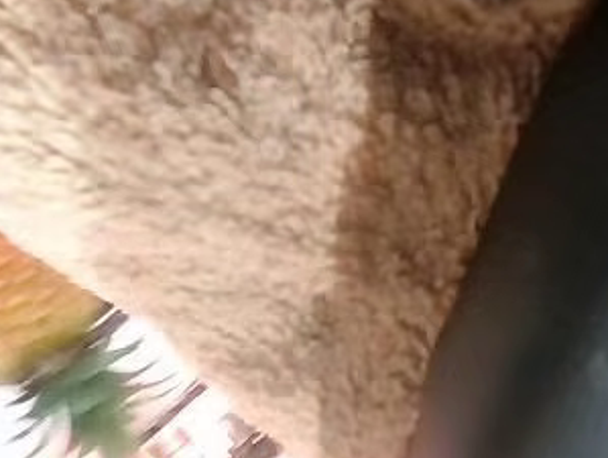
Question: Estimate, in the real 3D scene, the distance from point (316, 78) to point (163, 239).
Answer: 37 millimeters

Question: What is the depth value of point (476, 351)?
Answer: 65 millimeters

Question: How far back from the lens is point (460, 371)?
Answer: 68 millimeters

Question: How far away does point (163, 239) sit from the point where this was shot?
Answer: 99 millimeters

